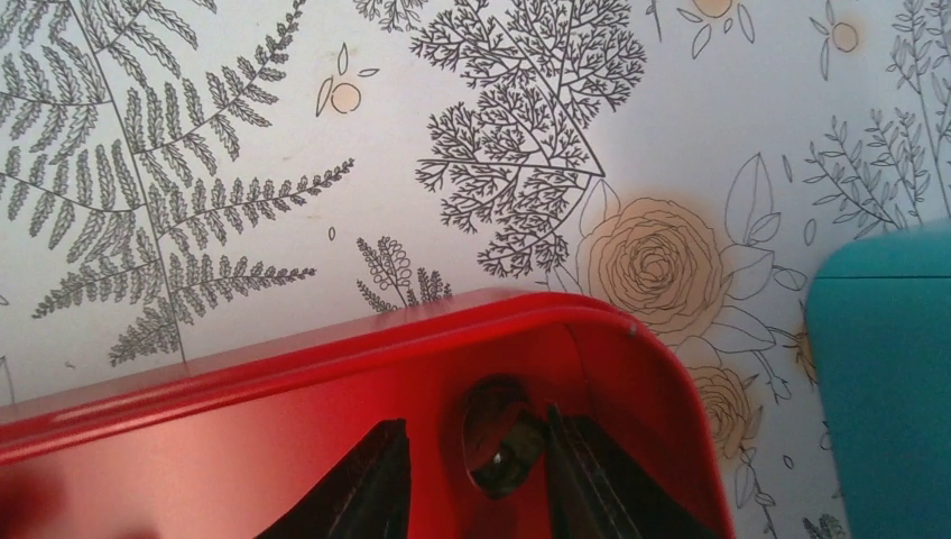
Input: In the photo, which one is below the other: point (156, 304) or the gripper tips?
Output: the gripper tips
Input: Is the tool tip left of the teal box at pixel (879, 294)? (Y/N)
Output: Y
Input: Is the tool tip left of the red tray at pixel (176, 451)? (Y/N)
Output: N
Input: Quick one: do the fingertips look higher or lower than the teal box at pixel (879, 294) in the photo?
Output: lower
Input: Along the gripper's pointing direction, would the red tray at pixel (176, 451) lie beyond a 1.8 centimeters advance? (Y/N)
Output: N
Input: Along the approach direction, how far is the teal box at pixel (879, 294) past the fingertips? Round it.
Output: 3 centimeters
